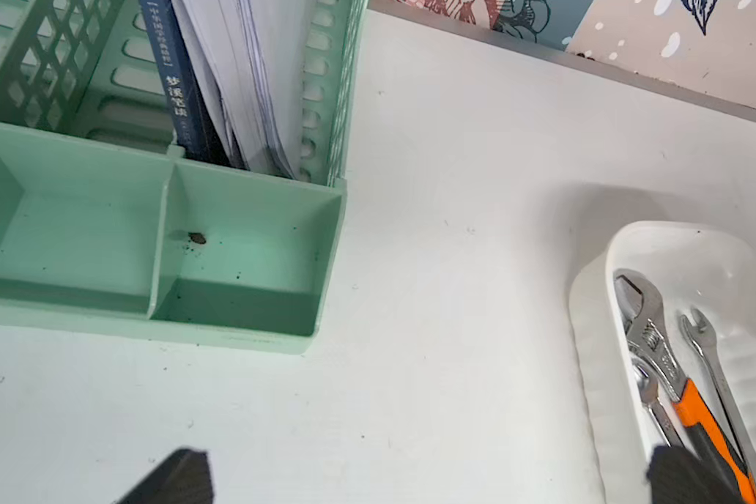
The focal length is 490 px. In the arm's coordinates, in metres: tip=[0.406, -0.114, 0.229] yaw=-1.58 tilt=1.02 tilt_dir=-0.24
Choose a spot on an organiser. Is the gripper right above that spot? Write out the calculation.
Organiser: pixel (42, 251)
Spot straight below the gripper: (295, 478)
Offset right in the image ≈ -0.145 m
Offset up in the image ≈ 0.096 m
Image right, in the arm's axes = (cos(yaw), sin(yaw)) = (cos(-1.58), sin(-1.58)) = (-0.009, -1.000)
Image up, in the arm's axes = (-sin(yaw), cos(yaw)) = (1.000, -0.009)
Move = offset right × image right + offset up × image up = -0.145 × (-0.009, -1.000) + 0.096 × (1.000, -0.009) = (0.097, 0.144) m
Target = tip + move = (0.406, -0.114) + (0.097, 0.144) = (0.503, 0.030) m
Length of the move = √(0.097² + 0.144²) = 0.174 m
Lined up (within 0.02 m)? 0.174 ≥ 0.02, so no
